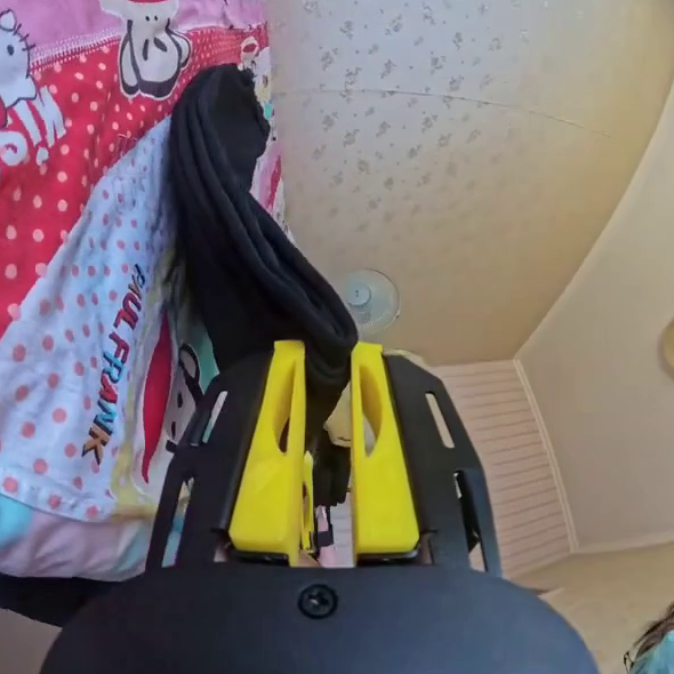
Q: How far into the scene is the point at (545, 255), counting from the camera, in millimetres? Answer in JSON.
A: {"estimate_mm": 1929}
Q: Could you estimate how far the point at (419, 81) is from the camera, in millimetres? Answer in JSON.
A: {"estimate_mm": 1146}
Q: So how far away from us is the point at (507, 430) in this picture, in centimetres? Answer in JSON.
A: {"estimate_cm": 259.9}
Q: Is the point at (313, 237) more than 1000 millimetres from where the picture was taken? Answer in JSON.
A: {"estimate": true}
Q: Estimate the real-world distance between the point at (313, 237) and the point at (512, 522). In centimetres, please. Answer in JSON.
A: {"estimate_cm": 264.6}
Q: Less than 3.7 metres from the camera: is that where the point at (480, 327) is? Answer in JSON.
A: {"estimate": true}
